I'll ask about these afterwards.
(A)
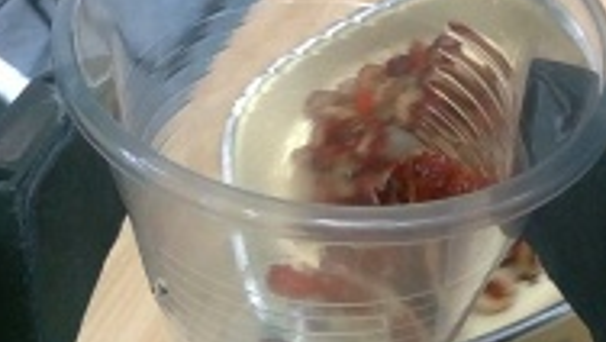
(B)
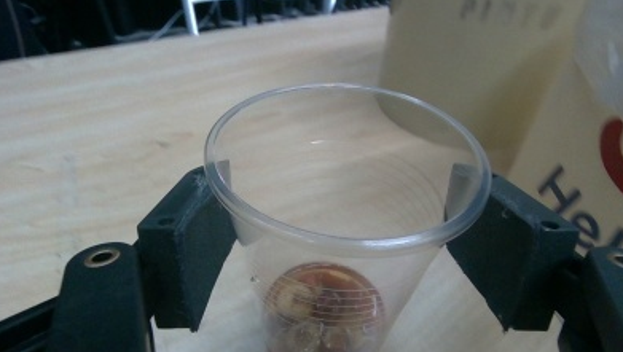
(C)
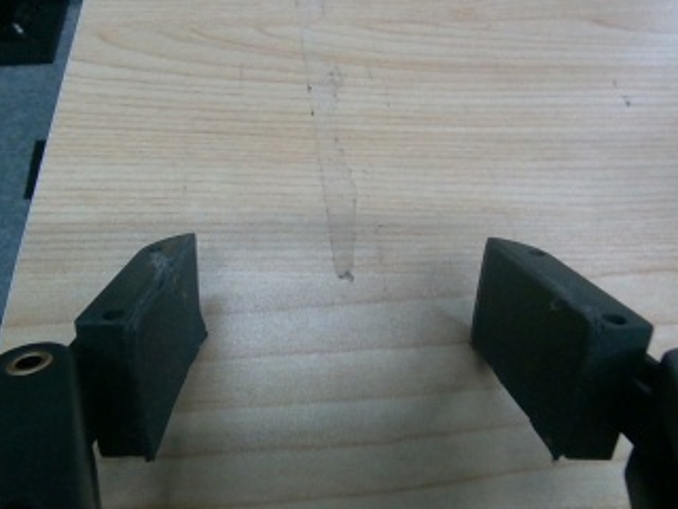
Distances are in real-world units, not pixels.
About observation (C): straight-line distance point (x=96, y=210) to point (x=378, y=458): 9.5 centimetres.
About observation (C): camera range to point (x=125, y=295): 6.8 centimetres.
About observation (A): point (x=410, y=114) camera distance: 12.8 centimetres.
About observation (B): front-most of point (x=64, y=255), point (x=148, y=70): Point (x=64, y=255).
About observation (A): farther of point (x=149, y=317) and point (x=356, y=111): Point (x=149, y=317).
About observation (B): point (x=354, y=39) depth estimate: 40.8 centimetres.
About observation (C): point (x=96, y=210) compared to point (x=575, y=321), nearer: Point (x=575, y=321).
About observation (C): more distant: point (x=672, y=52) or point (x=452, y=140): Point (x=672, y=52).
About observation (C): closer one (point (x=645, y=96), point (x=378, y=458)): Point (x=378, y=458).
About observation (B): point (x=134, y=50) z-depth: 37.1 centimetres.
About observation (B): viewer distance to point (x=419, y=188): 11.1 centimetres.
